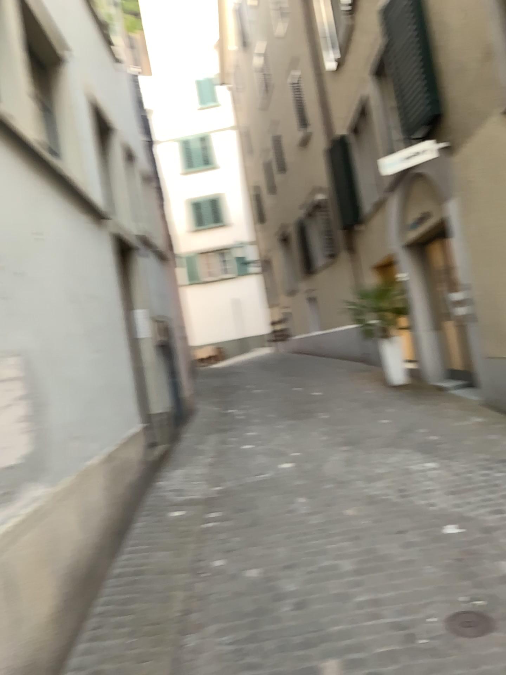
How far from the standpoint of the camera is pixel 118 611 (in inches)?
112

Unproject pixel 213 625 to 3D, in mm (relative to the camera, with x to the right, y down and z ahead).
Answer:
(-189, 1350, 2648)

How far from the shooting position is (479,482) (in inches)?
151

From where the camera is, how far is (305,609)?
2.65 meters

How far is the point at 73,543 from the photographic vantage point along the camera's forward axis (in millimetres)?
2820

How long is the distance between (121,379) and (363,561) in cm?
259

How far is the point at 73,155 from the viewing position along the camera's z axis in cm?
488

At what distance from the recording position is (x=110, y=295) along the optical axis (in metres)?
4.94

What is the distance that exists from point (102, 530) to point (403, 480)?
2.12 meters

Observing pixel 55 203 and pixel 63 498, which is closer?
pixel 63 498

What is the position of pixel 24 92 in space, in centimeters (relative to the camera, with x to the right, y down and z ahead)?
(-150, -158, 369)

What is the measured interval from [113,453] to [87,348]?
815 millimetres

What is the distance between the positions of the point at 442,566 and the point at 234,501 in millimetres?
1813

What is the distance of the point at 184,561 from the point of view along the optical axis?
3.35 m

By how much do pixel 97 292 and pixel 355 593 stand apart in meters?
2.84

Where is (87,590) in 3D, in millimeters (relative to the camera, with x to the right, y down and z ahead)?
(-857, 1308, 2910)

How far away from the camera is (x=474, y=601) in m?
2.49

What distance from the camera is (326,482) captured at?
433cm

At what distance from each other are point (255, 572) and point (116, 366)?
2170 mm
